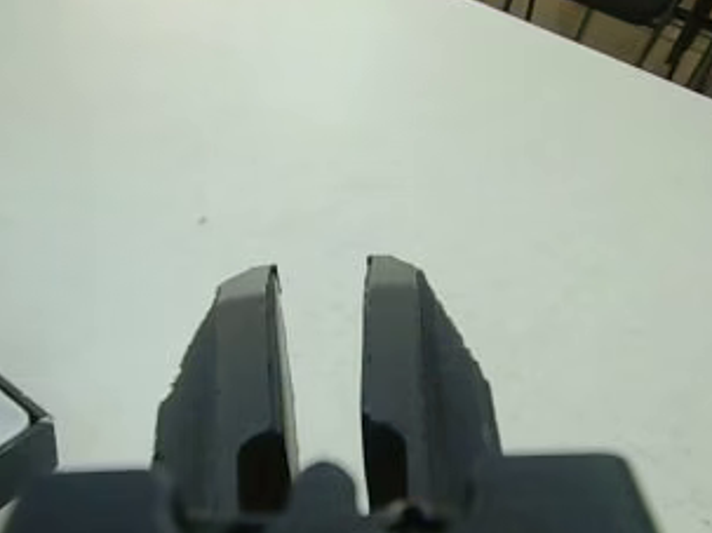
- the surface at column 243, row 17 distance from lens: 51.2 centimeters.
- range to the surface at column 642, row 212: 39.4 centimeters.
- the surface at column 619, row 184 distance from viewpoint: 41.6 centimeters.
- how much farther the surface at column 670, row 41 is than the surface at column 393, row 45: 187.4 centimeters.
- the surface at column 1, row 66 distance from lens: 37.7 centimeters.
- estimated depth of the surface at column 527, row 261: 33.2 centimeters.
